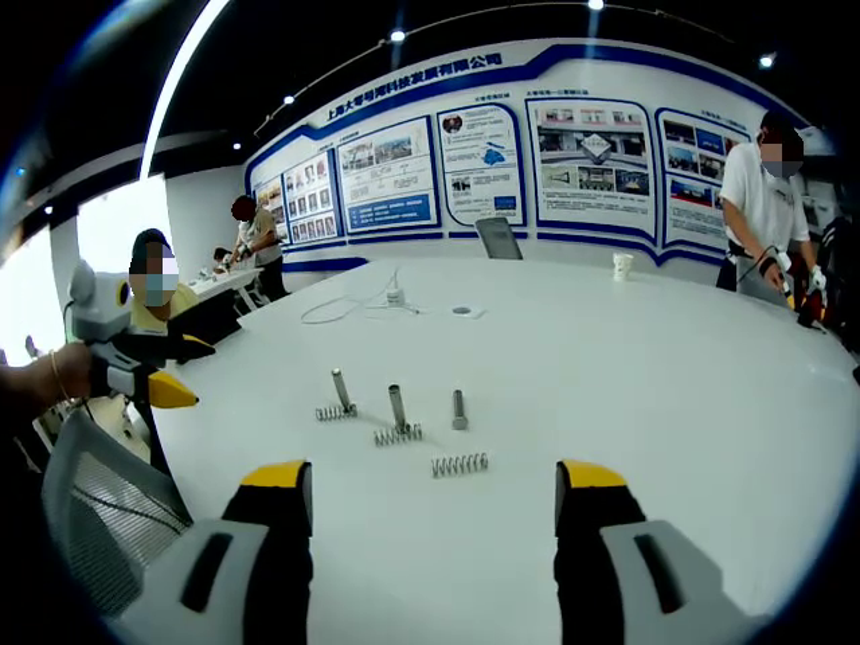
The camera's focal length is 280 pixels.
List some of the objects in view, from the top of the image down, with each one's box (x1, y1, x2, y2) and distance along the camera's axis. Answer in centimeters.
- gray mesh chair: [474, 218, 523, 261]; 144.9 cm
- white paper cup: [613, 253, 634, 281]; 72.9 cm
- white power adapter: [386, 274, 406, 308]; 66.1 cm
- metal bolt: [388, 384, 407, 433]; 27.6 cm
- metal spring: [316, 404, 357, 422]; 33.4 cm
- metal spring: [374, 423, 423, 447]; 28.6 cm
- metal spring: [431, 453, 489, 478]; 24.4 cm

